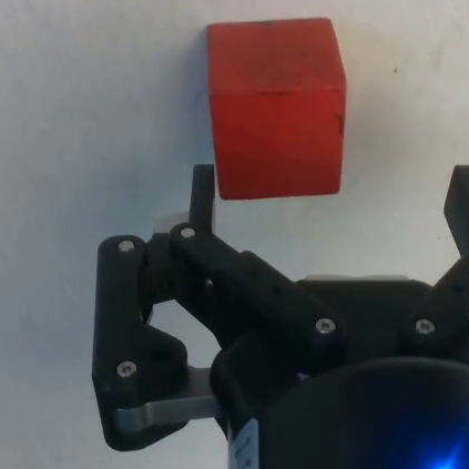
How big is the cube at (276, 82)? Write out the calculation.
Actual size ≈ 6.7 cm
Edge pixels: (273, 21), (282, 195)
Size in pixels = √((282 − 273)² + (195 − 21)²) = 174 px
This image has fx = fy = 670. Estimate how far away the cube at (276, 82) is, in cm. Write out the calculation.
Depth = focal length × actual size ÷ size in pixels = 670 × 6.7 ÷ 174 = 25.8 cm
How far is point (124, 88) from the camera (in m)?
0.286
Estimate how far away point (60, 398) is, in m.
0.450
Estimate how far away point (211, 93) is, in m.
0.234
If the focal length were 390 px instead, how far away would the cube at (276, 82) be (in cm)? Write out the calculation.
Depth = focal length × actual size ÷ size in pixels = 390 × 6.7 ÷ 174 = 15.0 cm
